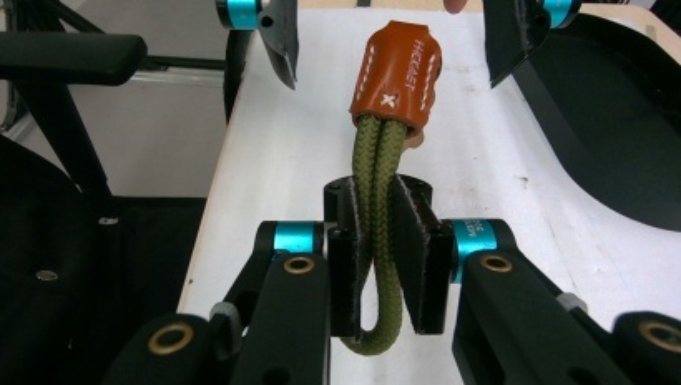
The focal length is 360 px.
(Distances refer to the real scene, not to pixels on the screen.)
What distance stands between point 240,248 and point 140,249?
233mm

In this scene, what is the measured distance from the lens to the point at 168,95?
142.1 cm

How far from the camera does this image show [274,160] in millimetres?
313

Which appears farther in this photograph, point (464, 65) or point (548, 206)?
point (464, 65)

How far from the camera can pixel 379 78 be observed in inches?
3.50

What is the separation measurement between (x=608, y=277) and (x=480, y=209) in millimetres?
96

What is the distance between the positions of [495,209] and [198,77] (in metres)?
1.492

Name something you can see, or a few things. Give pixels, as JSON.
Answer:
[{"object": "doubled olive cord", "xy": [379, 186]}]

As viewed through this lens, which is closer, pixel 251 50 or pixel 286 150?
pixel 286 150

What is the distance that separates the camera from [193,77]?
1495 millimetres

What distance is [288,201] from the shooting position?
0.934 ft

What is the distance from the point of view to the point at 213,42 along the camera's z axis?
5.514 feet

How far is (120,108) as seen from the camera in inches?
53.49

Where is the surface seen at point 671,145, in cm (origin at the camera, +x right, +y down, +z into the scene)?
(31.3, -4.5, 34.2)

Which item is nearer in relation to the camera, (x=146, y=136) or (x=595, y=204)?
(x=595, y=204)

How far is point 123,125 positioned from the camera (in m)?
1.301

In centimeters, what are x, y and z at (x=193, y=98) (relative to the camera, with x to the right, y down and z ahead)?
(-57.7, -36.9, 141.1)

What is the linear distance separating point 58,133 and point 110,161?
0.758 meters
